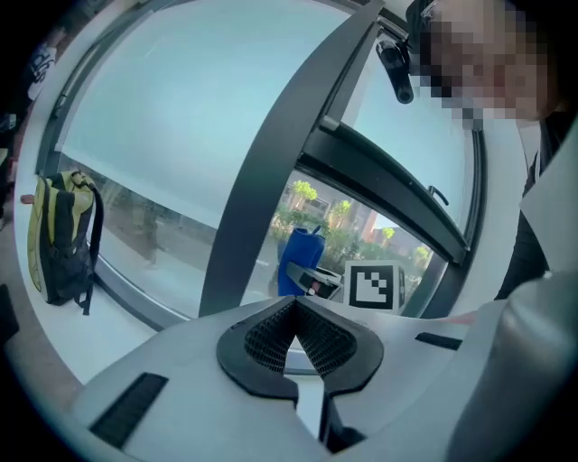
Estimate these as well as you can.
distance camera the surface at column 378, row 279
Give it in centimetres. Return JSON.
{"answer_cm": 13.5}
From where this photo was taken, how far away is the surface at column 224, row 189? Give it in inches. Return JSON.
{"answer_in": 11.8}
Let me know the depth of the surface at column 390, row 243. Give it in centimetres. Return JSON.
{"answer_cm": 42.6}
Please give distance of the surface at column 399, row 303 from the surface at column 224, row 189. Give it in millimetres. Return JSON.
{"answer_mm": 381}
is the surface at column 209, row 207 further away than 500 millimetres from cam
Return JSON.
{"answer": false}
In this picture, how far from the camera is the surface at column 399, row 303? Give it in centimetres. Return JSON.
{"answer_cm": 12.1}
